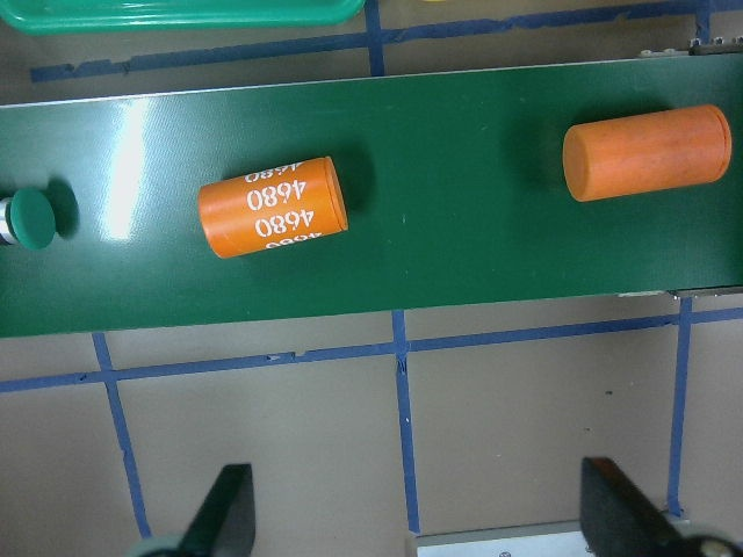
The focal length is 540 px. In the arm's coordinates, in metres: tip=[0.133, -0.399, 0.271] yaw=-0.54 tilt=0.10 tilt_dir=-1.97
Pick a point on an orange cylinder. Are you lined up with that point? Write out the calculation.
Orange cylinder: at (679, 147)
Going straight down, the gripper lands at: (388, 302)
Error right in the image: about 0.167 m
Error up in the image: about 0.097 m
Image right, in the arm's axes = (cos(yaw), sin(yaw)) = (cos(-0.54), sin(-0.54)) = (0.858, -0.514)
Image up, in the arm's axes = (-sin(yaw), cos(yaw)) = (0.514, 0.858)
Move = error right * image right + error up * image up = 0.167 * (0.858, -0.514) + 0.097 * (0.514, 0.858) = (0.193, -0.003) m
Goal = tip + move = (0.133, -0.399) + (0.193, -0.003) = (0.326, -0.402) m
Distance to move = sqrt(0.193^2 + (-0.003)^2) = 0.193 m
Lined up (within 0.02 m)? 0.193 >= 0.02, so no
